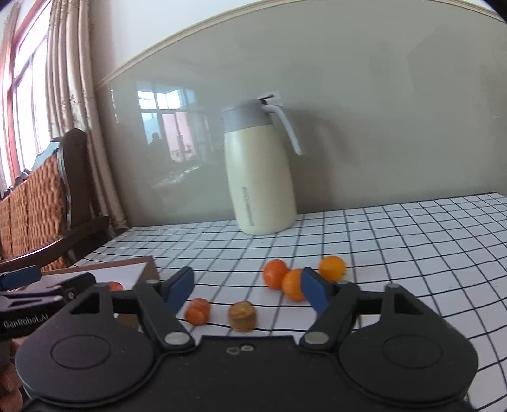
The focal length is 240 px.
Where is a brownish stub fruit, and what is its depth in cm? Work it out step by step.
Pixel: (242, 316)
Endpoints: (227, 319), (257, 315)
Size in pixels = √((257 - 227)² + (319 - 315)²) = 30 px
Physical size ≈ 3.2 cm
Depth = focal length · physical size / size in pixels = 240 · 3.2 / 30 = 25.6 cm
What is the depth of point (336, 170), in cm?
52.9
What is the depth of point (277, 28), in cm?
45.3
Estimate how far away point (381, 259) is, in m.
0.306
